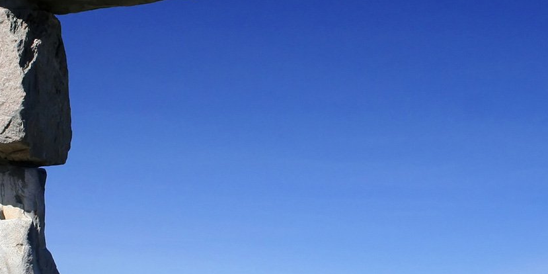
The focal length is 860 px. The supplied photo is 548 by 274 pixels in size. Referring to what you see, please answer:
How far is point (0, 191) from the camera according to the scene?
3677 millimetres

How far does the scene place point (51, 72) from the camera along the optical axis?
381cm

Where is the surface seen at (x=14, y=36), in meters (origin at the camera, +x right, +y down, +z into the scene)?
(-1.10, -0.42, 3.51)

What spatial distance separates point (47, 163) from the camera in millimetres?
3834

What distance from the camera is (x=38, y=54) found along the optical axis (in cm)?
364

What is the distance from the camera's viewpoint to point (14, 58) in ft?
11.4

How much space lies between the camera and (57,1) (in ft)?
12.5

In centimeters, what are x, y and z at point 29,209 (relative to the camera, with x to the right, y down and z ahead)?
(-108, 32, 374)

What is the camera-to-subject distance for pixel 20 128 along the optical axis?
3.43 meters

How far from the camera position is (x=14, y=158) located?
3662mm

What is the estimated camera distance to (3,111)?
344 centimetres
